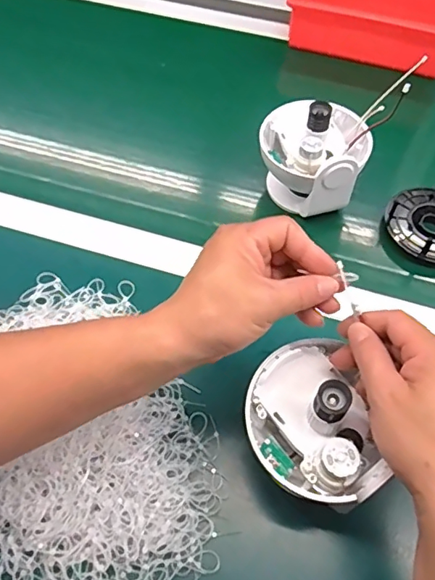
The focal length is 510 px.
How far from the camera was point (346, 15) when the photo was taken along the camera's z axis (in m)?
0.675

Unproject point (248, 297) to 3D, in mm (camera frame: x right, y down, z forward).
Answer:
(20, 5, 322)

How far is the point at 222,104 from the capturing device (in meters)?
0.924

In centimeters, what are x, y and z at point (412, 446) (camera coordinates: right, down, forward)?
(11.3, 9.0, 29.8)

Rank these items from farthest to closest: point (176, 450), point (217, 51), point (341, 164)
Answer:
point (217, 51)
point (341, 164)
point (176, 450)

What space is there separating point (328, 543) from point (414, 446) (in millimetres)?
154

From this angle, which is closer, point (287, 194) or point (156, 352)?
point (156, 352)

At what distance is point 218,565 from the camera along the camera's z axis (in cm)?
39.7

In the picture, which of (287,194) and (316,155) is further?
(287,194)

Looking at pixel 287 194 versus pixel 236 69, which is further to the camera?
pixel 236 69

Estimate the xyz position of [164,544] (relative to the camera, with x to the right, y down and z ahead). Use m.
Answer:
(-0.039, 0.190, 0.395)

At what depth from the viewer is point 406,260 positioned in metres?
0.548

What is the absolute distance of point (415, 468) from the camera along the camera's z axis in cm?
29.6

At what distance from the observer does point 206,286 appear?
0.324m

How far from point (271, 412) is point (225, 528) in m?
0.102

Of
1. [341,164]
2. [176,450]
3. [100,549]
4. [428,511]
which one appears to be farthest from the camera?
[341,164]

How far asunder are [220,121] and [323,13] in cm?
30.6

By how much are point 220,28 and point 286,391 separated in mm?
681

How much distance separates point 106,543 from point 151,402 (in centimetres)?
10.9

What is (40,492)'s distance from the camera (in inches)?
15.80

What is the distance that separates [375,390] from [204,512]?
18.1cm

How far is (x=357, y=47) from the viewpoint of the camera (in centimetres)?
69.9

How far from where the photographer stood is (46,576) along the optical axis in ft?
1.274
